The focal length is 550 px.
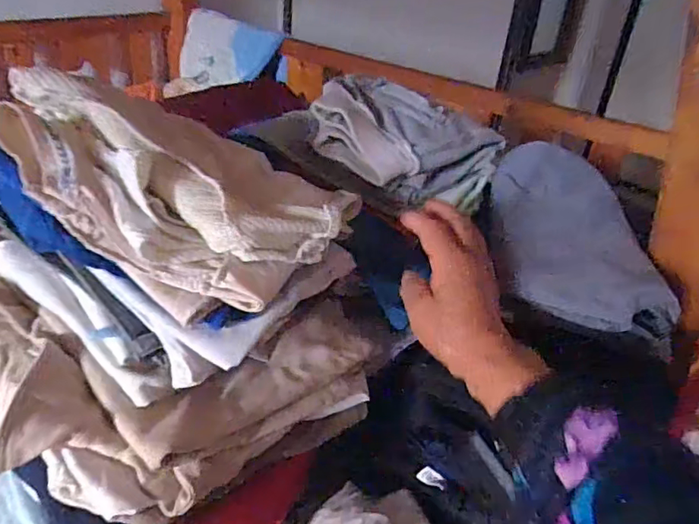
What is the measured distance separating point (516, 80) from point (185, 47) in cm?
97.2

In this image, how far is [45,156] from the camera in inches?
13.24

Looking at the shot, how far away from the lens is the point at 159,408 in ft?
1.143

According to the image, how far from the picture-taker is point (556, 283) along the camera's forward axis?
48.2cm

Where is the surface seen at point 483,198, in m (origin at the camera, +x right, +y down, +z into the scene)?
(0.139, -0.066, 0.571)

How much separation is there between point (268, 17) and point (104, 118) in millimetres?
1858

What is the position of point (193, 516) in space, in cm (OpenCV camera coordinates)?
(-9.9, 16.1, 34.8)

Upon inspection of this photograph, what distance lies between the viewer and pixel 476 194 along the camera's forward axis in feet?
1.888

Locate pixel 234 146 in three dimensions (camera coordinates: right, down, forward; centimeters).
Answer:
(-9.5, -9.6, 45.3)

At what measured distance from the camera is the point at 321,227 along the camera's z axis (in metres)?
0.369

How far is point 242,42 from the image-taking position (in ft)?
4.907

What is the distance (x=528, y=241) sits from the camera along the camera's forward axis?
508 mm

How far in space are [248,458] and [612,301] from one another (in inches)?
12.73

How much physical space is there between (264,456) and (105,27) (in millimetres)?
1492

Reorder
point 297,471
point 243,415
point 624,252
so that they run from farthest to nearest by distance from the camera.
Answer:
point 624,252
point 297,471
point 243,415

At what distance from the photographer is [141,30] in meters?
1.560

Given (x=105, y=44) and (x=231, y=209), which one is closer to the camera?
(x=231, y=209)

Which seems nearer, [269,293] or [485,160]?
[269,293]

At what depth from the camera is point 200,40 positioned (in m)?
1.598

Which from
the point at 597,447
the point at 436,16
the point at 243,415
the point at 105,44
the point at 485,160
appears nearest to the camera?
the point at 597,447

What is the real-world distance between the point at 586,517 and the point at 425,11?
1.921 m

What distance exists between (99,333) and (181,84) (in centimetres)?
148.6

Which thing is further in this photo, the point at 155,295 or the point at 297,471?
the point at 297,471
